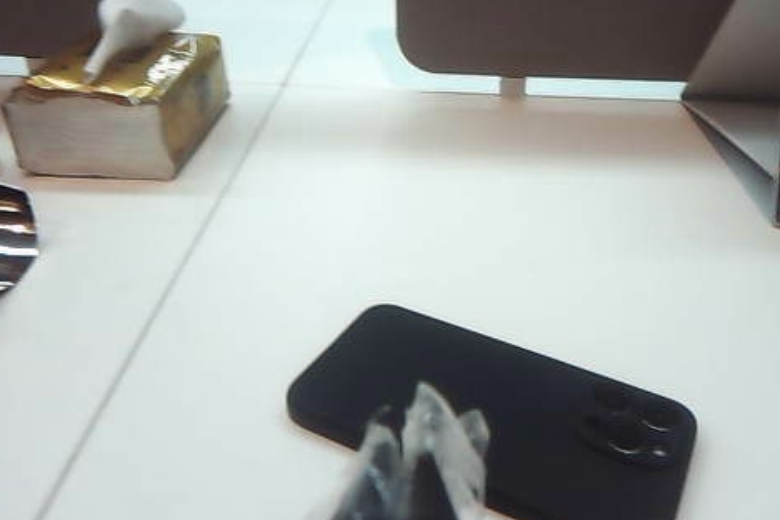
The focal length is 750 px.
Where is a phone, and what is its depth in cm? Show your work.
Position in the image: (589, 450)
Edge pixels: (327, 349), (680, 495)
Apparent size = sqrt((680 - 327)**2 + (495 - 349)**2) = 382 px
True size ~ 16.1 cm
Depth = focal length * true size / apparent size = 750 * 16.1 / 382 = 31.6 cm
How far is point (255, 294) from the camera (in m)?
0.397
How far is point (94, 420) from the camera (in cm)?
31.6
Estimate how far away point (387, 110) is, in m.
0.620
